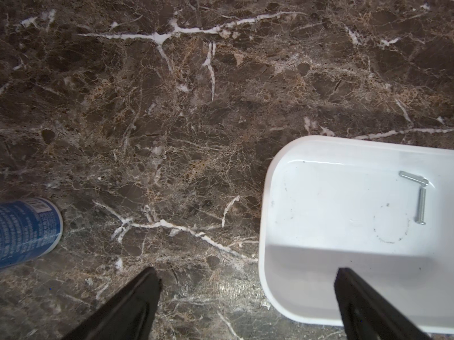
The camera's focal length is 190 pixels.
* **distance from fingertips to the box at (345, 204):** 19.3 cm
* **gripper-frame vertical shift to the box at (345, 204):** down by 5.9 cm
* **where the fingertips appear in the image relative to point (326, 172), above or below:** below
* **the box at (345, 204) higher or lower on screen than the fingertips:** higher
